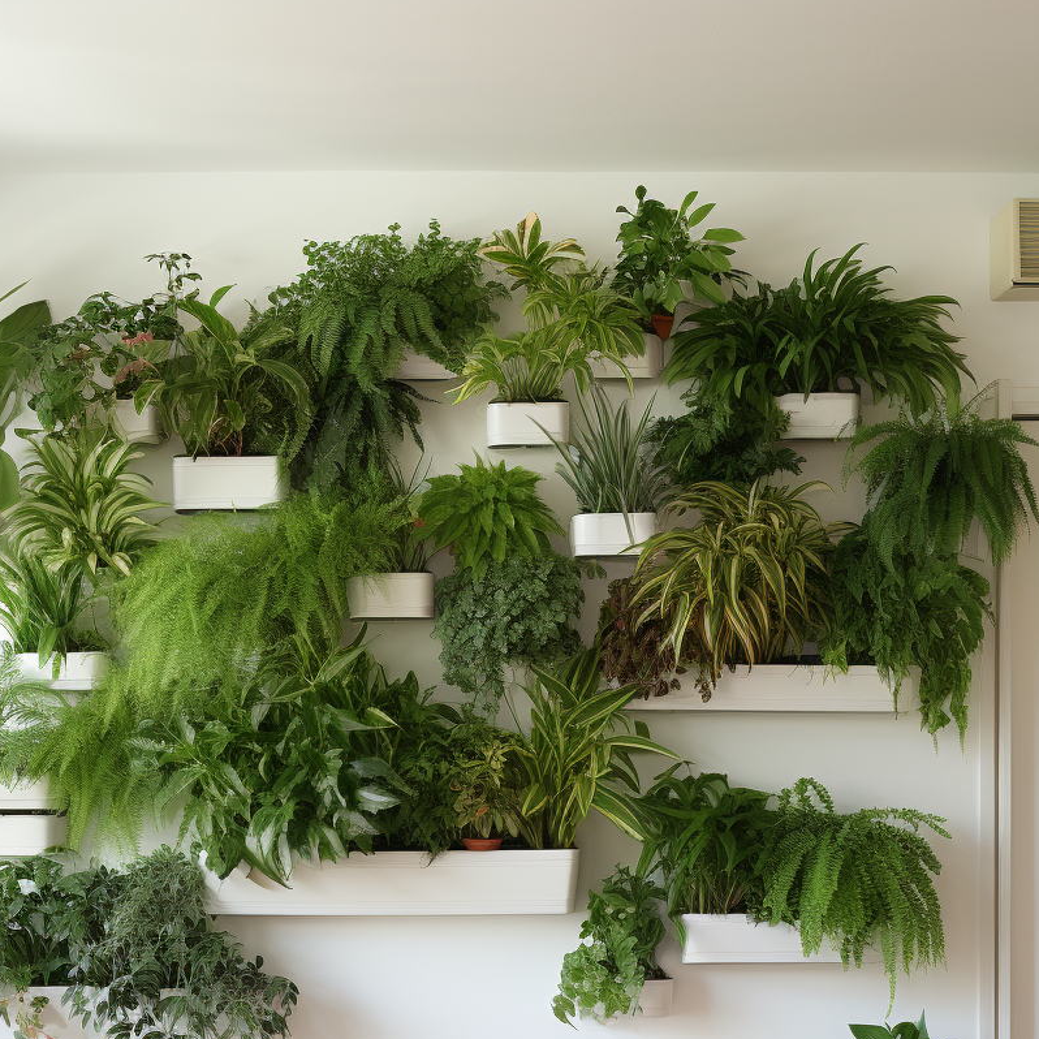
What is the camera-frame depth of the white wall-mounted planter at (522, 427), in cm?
316.6
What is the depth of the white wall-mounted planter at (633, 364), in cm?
325.2
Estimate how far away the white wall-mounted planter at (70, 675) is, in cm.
312.7
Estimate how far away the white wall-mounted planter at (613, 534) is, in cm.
310.2
